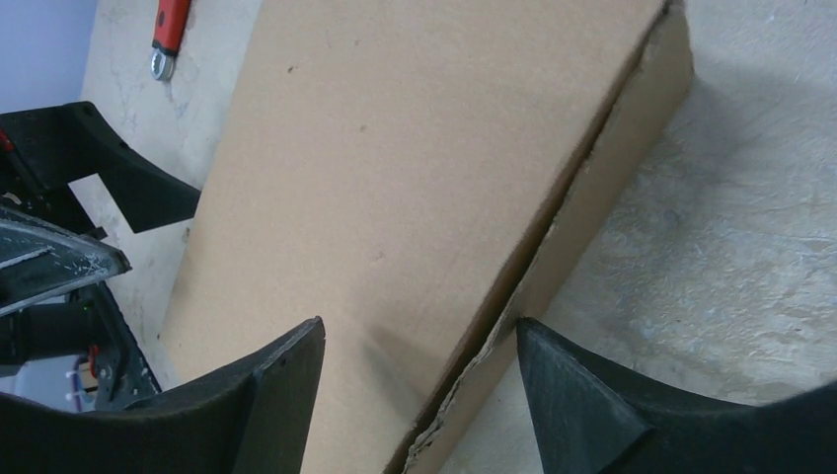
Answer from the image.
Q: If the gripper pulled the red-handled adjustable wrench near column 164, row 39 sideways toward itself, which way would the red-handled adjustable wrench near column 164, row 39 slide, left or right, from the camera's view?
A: Right
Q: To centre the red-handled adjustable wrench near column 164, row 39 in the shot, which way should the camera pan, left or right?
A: Left
